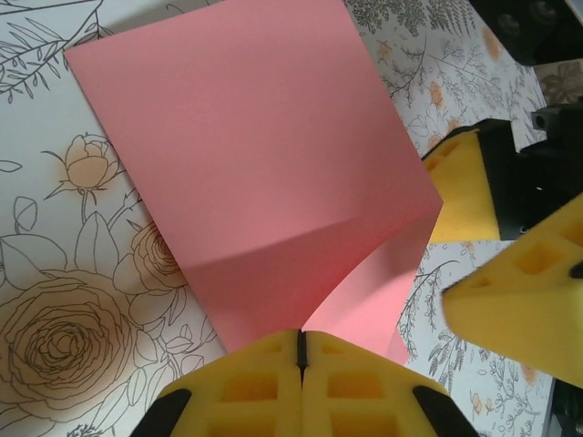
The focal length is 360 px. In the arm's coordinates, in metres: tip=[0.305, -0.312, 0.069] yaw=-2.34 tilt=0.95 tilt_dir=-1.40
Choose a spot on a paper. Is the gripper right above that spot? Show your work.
Paper: pixel (264, 164)
Going straight down, the gripper lands at: (216, 339)
Offset right in the picture: about 0.003 m
Offset up in the picture: about 0.063 m
Picture right, in the arm's axes = (cos(yaw), sin(yaw)) = (cos(-2.34), sin(-2.34)) = (-0.696, -0.718)
Picture up, in the arm's axes = (-sin(yaw), cos(yaw)) = (0.718, -0.696)
Move = offset right * picture right + offset up * picture up = 0.003 * (-0.696, -0.718) + 0.063 * (0.718, -0.696) = (0.043, -0.046) m
New position = tip + move = (0.305, -0.312) + (0.043, -0.046) = (0.348, -0.358) m
Length of the move = sqrt(0.043^2 + (-0.046)^2) = 0.063 m
Lined up (within 0.02 m)? 0.063 >= 0.02, so no
